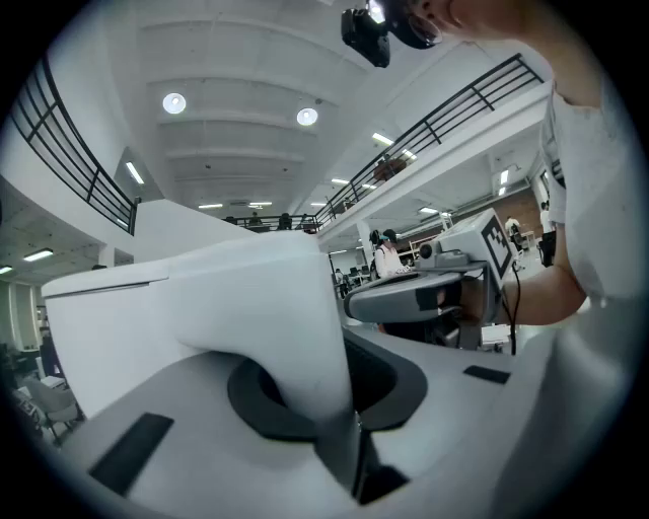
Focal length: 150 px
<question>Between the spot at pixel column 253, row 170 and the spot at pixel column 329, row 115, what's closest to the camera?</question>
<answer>spot at pixel column 329, row 115</answer>
